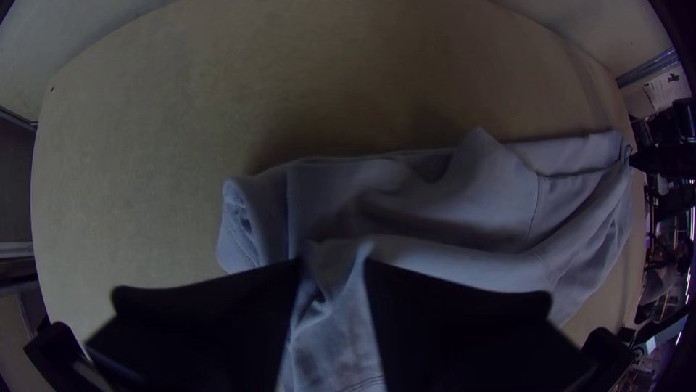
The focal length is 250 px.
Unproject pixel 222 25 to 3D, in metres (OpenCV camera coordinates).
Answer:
(-0.089, -0.141, 0.153)

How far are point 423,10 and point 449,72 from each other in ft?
0.254

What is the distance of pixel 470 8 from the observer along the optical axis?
0.191 metres

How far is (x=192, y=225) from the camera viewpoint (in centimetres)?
13.9

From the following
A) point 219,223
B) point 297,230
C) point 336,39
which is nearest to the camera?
point 297,230

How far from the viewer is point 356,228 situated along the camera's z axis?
127mm

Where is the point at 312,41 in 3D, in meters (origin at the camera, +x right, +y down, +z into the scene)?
(-0.014, -0.117, 0.159)

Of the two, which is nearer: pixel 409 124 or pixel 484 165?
pixel 484 165

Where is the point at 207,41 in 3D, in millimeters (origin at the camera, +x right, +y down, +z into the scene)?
(-98, -125, 150)

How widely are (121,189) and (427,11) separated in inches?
11.97

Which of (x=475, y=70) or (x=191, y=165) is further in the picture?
(x=475, y=70)

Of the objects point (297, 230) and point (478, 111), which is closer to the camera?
point (297, 230)

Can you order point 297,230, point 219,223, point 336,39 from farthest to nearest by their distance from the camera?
point 336,39, point 219,223, point 297,230

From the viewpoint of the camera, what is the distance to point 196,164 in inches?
5.60

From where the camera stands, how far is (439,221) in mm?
135

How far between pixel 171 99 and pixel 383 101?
0.498ft

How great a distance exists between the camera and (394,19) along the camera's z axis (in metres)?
0.171

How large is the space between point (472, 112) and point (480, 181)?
2.86 inches

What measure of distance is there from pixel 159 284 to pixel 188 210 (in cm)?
5.7

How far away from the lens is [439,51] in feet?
0.568

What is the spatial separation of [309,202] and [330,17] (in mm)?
154

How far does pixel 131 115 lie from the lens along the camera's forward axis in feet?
0.454

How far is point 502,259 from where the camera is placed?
0.437 feet
